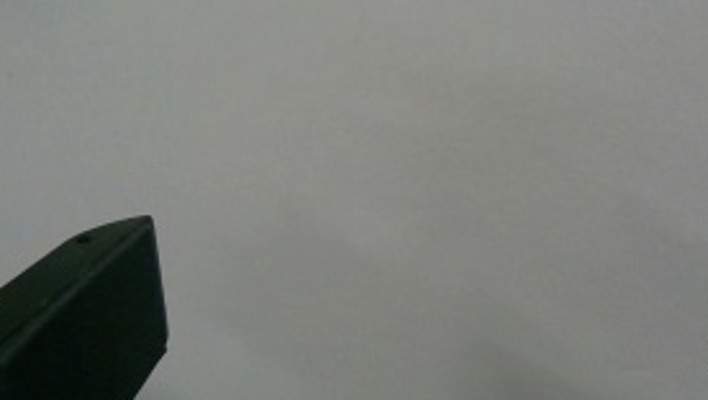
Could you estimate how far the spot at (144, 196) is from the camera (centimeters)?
~19.4 cm
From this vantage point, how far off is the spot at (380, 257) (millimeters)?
~167 mm
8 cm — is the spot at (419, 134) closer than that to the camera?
No
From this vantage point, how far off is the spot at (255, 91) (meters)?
~0.209 m
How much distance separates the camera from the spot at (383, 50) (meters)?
~0.208 m
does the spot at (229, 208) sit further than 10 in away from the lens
No
